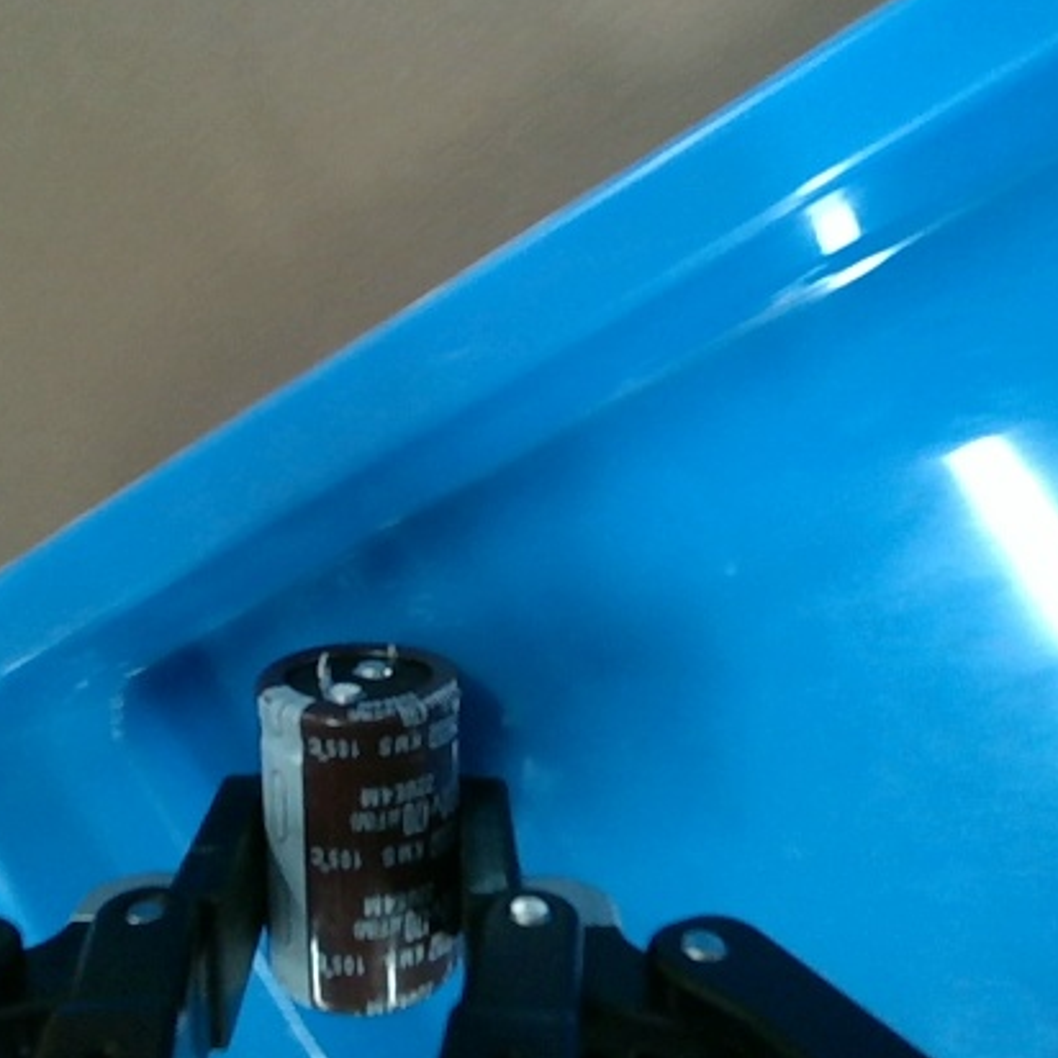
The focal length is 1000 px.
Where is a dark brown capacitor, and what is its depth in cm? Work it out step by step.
Pixel: (358, 789)
Edge pixels: (359, 645), (359, 1015)
Span in the image = 1015 - 645 = 370 px
Actual span ≈ 5.2 cm
Depth = focal length * actual span / span in the image = 1000 * 5.2 / 370 = 14.1 cm
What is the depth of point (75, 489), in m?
0.174
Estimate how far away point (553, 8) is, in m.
0.142
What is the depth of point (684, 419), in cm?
14.4
